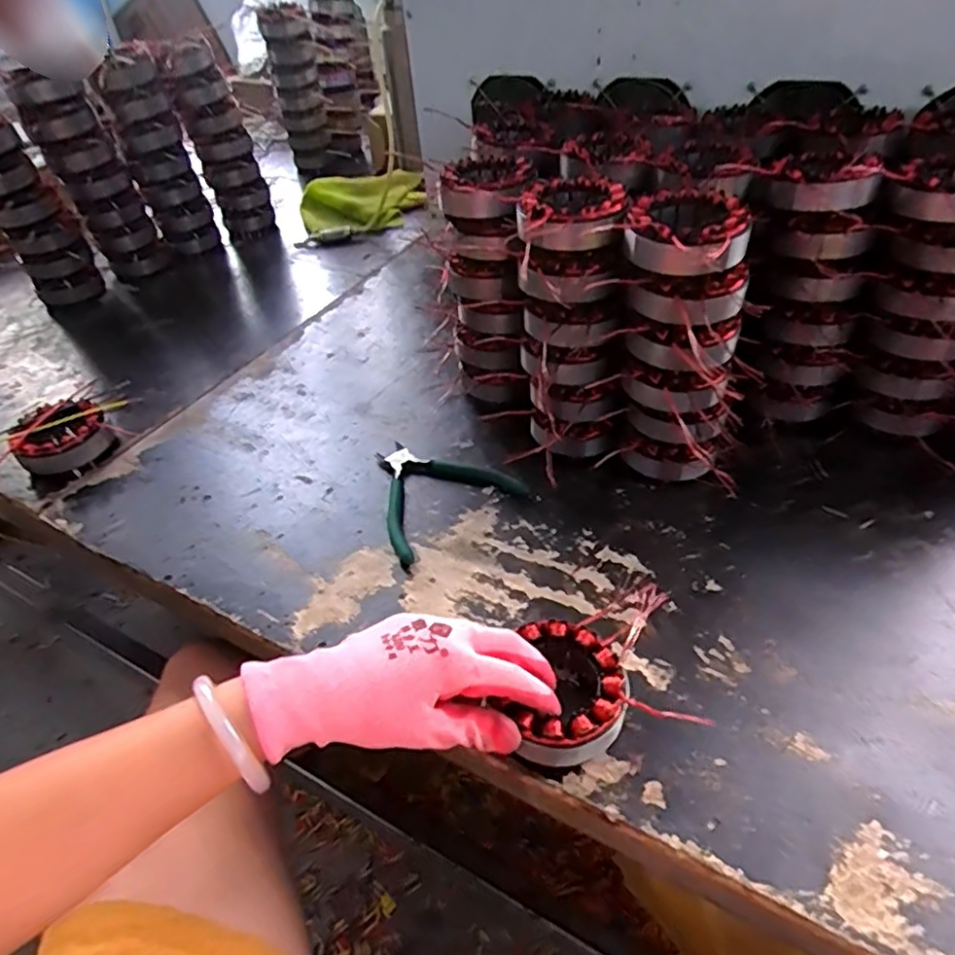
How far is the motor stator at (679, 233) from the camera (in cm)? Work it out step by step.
Edges: (623, 231), (750, 231)
True span across the view: about 9.2 cm
Span in the image = 750 - 623 = 127 px
Focal length: about 620 px
Depth = focal length * true span / span in the image = 620 * 9.2 / 127 = 44.9 cm
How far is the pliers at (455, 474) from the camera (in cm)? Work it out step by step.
Edges: (399, 562), (526, 486)
True span across the view: about 13.6 cm
Span in the image = sqrt((526 - 399)^2 + (562 - 486)^2) = 148 px
Depth = focal length * true span / span in the image = 620 * 13.6 / 148 = 57.0 cm
